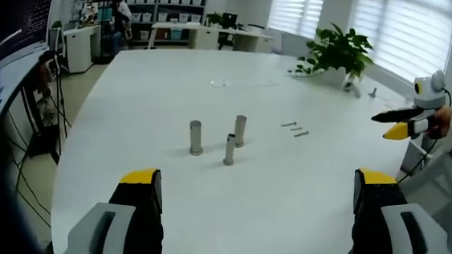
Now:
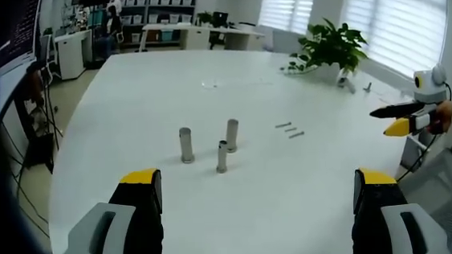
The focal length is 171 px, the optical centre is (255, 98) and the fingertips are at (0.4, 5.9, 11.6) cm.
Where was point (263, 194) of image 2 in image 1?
[267, 187]
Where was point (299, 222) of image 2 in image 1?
[301, 217]
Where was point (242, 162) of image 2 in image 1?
[249, 157]
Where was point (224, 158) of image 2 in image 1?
[231, 151]
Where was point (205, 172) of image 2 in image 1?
[212, 164]
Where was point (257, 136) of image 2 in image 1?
[263, 133]
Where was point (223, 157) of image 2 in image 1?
[231, 150]
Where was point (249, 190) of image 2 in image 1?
[254, 184]
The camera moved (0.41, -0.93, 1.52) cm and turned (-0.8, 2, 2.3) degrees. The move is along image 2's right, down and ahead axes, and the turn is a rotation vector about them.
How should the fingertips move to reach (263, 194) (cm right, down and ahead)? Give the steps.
Same point in image 1: (267, 187)
Lens distortion: too large to triangulate
Estimated depth ≈ 24.3 cm
Right of the camera ≈ 1.4 cm
Down from the camera ≈ 15.4 cm
Offset = (right, down, depth) - fingertips = (1.4, 15.4, 24.3) - (0.4, 5.9, 11.6) = (1.0, 9.5, 12.7) cm
Is that point where the fingertips would close? no
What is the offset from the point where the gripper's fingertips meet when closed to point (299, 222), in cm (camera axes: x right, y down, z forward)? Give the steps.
Same point in image 1: (301, 217)
Lens distortion: too large to triangulate
Estimated depth ≈ 19.9 cm
Right of the camera ≈ 6.7 cm
Down from the camera ≈ 18.5 cm
Offset = (right, down, depth) - fingertips = (6.7, 18.5, 19.9) - (0.4, 5.9, 11.6) = (6.3, 12.6, 8.3) cm
Is that point where the fingertips would close? no
